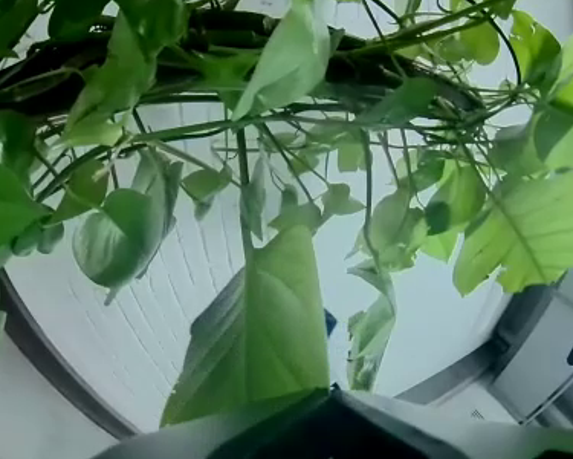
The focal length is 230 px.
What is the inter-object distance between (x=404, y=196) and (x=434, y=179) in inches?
4.19

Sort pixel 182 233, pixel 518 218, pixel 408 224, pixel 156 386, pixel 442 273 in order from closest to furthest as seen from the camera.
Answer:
pixel 518 218
pixel 408 224
pixel 182 233
pixel 156 386
pixel 442 273

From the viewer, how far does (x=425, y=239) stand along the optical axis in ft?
1.255

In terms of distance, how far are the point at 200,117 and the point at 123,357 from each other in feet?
2.857

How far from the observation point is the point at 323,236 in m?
0.757

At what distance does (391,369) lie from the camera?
1297mm

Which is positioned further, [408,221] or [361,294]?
[361,294]

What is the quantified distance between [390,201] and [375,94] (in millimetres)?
210

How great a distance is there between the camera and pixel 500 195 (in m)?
0.238

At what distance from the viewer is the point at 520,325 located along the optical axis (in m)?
1.499

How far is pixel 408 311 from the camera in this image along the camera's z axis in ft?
3.516

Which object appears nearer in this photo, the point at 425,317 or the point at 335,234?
the point at 335,234

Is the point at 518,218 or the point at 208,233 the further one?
the point at 208,233

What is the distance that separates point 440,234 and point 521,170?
17.4cm

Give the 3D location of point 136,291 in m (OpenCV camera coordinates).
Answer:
(-0.476, 0.177, 0.665)

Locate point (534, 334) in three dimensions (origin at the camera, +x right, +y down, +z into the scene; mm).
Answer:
(2149, 840, 1181)

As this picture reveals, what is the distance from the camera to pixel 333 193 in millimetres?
439

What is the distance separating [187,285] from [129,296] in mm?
196

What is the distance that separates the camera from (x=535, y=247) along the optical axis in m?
0.162

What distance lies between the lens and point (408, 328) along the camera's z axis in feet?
3.757

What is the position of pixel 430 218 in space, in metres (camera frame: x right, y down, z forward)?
(0.268, -0.029, 0.386)

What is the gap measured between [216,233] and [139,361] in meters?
0.626

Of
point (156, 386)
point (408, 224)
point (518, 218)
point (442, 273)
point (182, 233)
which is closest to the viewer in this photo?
point (518, 218)
